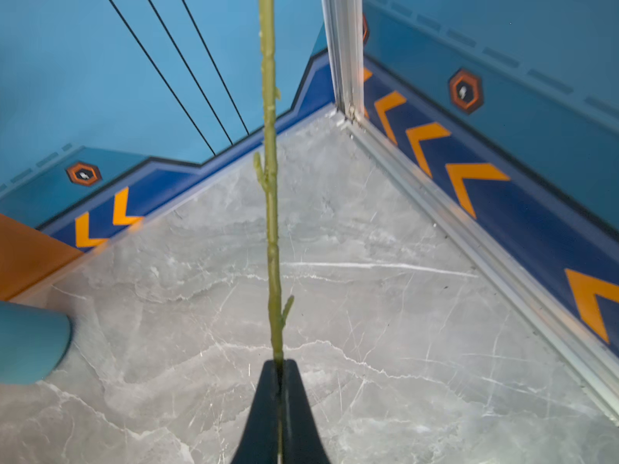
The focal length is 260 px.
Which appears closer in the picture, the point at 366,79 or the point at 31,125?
the point at 31,125

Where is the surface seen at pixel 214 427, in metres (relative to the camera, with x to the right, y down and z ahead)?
(-0.109, 0.208, 0.291)

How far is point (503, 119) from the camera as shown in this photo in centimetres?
27.4

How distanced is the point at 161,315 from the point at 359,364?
0.915 ft

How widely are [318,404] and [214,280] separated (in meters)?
0.201

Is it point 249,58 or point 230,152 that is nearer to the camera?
point 249,58

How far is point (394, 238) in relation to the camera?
0.348 metres

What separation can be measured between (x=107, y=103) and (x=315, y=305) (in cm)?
38.2

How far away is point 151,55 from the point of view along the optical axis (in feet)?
1.035

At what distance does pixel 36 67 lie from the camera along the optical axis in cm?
26.6

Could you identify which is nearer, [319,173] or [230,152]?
[319,173]

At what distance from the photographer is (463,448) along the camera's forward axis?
0.834 ft

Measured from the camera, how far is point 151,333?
0.353m

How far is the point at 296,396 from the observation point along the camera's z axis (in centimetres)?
7.6

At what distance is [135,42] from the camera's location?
0.298 m

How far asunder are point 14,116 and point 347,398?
50.9cm

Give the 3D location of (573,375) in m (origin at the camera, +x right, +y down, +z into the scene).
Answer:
(0.233, 0.120, 0.266)

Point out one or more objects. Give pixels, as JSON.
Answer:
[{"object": "bare green stem", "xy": [271, 209]}]
